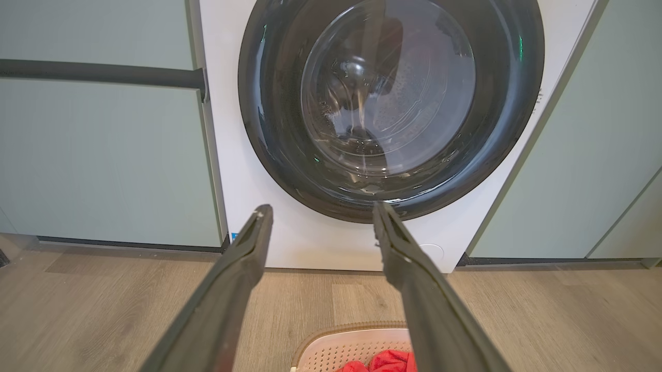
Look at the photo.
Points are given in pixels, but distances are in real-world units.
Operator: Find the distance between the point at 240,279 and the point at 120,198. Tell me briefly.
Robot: About 625 mm.
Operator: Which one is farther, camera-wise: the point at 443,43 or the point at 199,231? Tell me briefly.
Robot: The point at 199,231, I'd say.
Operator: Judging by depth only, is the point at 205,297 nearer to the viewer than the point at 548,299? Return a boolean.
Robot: True
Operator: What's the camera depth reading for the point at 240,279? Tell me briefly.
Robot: Approximately 74 mm.
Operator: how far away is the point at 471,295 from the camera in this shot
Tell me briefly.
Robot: Maybe 693 mm.
